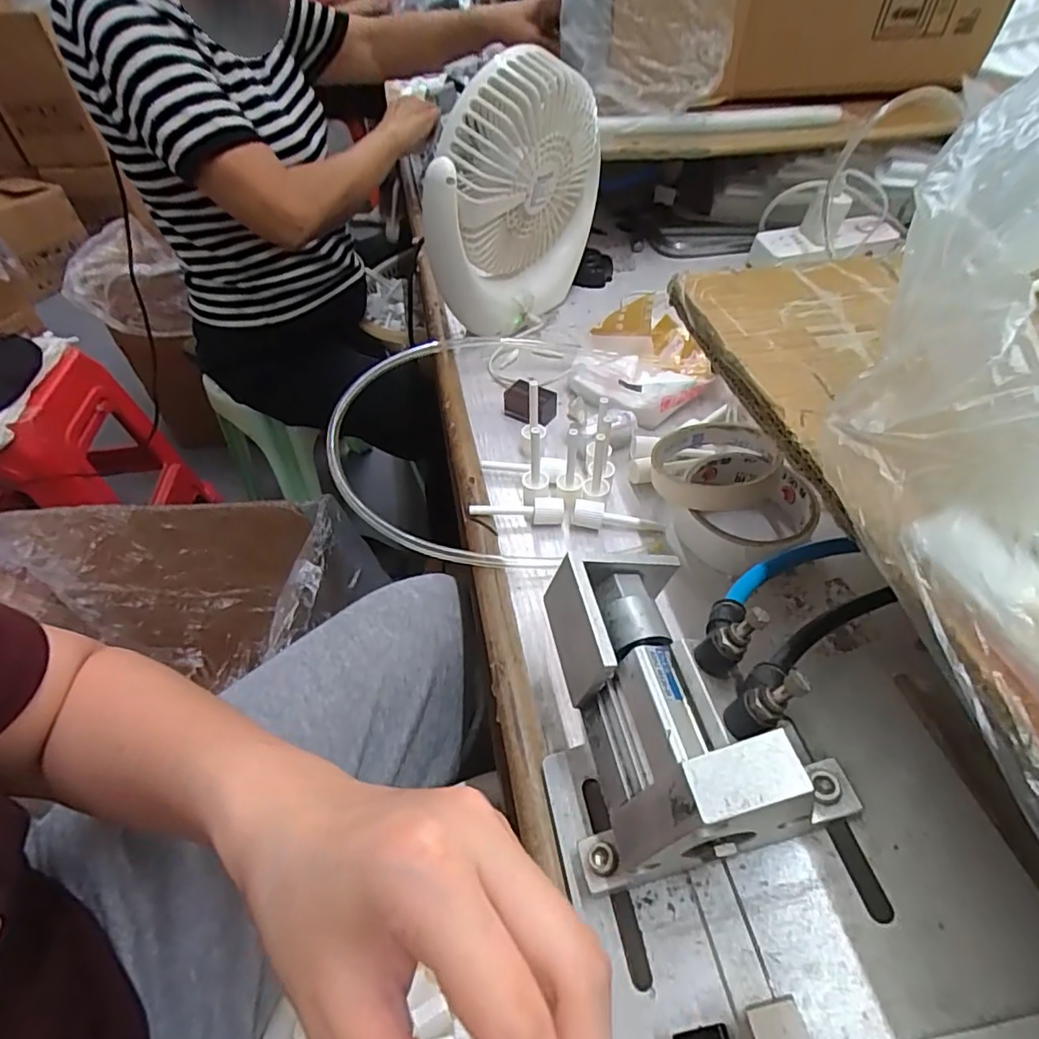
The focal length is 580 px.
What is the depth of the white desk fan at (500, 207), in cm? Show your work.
Edge pixels: (556, 57), (465, 328)
Actual span ≈ 25.7 cm
Span in the image = sqrt((556 - 465)^2 + (328 - 57)^2) = 286 px
Depth = focal length * actual span / span in the image = 580 * 25.7 / 286 = 52.1 cm
